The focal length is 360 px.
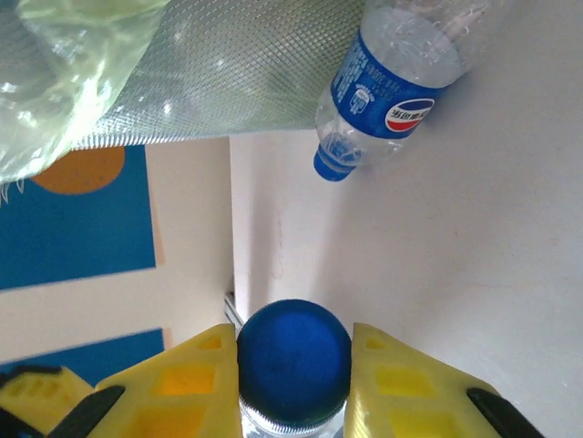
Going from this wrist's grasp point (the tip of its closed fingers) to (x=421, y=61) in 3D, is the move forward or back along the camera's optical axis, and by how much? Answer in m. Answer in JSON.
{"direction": "forward", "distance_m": 0.064}

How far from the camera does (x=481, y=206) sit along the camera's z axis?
18.9 centimetres

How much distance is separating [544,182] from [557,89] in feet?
0.129

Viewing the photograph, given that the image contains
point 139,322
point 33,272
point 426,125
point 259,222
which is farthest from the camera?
point 139,322

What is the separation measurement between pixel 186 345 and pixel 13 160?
0.163 metres

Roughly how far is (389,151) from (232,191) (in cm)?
40.9

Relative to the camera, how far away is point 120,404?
0.190 ft

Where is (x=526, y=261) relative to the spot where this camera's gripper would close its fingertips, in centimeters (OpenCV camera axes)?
(11.3, -1.3, 7.7)

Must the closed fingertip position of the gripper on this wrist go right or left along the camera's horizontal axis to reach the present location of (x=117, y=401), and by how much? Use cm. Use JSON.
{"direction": "left", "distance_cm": 3.0}

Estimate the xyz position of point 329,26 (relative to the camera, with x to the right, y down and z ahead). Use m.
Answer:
(0.023, -0.111, 0.205)

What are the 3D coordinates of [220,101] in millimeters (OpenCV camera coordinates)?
(-43, -73, 224)

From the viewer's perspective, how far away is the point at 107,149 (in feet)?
1.832

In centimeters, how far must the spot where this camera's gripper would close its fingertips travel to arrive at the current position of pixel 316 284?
27.5

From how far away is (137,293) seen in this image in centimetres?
63.8

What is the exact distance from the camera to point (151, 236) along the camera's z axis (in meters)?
0.625

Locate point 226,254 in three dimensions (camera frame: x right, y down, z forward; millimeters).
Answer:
(-123, 68, 697)

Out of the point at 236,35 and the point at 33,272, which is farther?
the point at 33,272

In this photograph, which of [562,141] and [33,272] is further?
[33,272]

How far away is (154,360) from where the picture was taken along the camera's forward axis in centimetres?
7.3

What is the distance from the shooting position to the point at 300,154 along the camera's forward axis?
36.9cm

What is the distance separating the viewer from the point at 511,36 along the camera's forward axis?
0.544 feet

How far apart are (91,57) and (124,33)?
18 millimetres

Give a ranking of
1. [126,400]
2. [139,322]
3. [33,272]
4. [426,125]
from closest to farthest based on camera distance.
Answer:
[126,400], [426,125], [33,272], [139,322]

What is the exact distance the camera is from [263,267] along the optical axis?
503mm

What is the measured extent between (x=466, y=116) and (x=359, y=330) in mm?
154

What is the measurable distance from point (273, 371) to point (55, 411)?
21.3 cm

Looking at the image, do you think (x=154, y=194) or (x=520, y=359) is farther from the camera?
(x=154, y=194)
